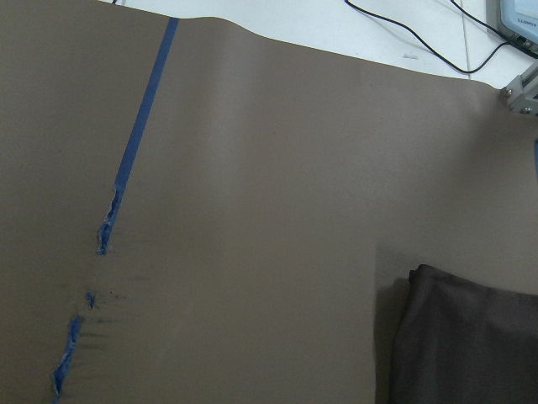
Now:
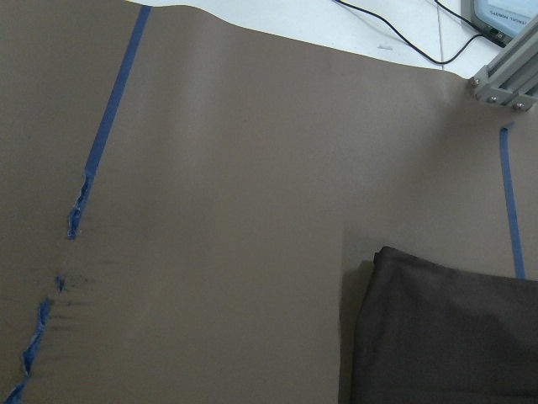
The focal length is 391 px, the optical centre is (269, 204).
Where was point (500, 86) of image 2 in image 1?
[535, 96]
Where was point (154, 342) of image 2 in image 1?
[185, 362]
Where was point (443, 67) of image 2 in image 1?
[470, 76]
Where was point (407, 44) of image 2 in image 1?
[432, 53]
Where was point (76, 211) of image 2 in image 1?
[106, 226]
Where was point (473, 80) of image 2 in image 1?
[506, 90]
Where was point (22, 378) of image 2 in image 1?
[53, 398]
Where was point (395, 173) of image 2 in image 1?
[428, 187]
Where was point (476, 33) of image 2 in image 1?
[502, 41]
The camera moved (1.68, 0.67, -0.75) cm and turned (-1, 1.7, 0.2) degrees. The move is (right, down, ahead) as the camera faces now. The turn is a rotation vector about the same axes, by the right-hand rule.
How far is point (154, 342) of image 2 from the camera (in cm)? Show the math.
In image 1: (185, 362)
Lens distortion: small
With the camera's turn undone = (185, 362) rotated by (1, -1.7, -0.2) degrees = (174, 355)
Shift in x = 174 - 154 = 20 px
Pixels from centre = 174 - 269 = -95 px
Depth = (focal length * move right - pixels from centre * move ahead) / shift = (391 * 1.68 - (-95) * (-0.75)) / 20 = (656.88 - 71.25) / 20 = 585.63 / 20 = 29.3 cm
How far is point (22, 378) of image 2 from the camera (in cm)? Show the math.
In image 1: (53, 398)
Lens distortion: small
With the camera's turn undone = (53, 398) rotated by (1, -1.7, -0.2) degrees = (40, 394)
Shift in x = 40 - 22 = 18 px
Pixels from centre = 40 - 269 = -229 px
Depth = (focal length * move right - pixels from centre * move ahead) / shift = (391 * 1.68 - (-229) * (-0.75)) / 18 = (656.88 - 171.75) / 18 = 485.13 / 18 = 27.0 cm
